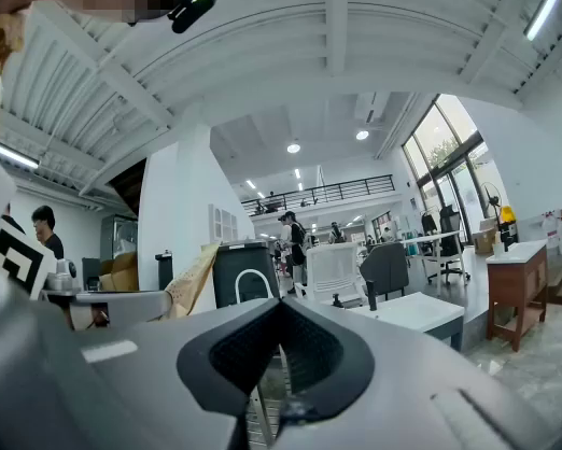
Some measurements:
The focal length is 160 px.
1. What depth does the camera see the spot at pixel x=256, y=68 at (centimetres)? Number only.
115
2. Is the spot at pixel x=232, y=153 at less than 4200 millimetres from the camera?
No
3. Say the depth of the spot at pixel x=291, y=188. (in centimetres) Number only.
708
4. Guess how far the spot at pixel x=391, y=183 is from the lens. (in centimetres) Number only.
569
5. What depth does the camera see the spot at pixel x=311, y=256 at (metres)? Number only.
1.22
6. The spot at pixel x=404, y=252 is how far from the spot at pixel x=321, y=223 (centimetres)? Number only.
565
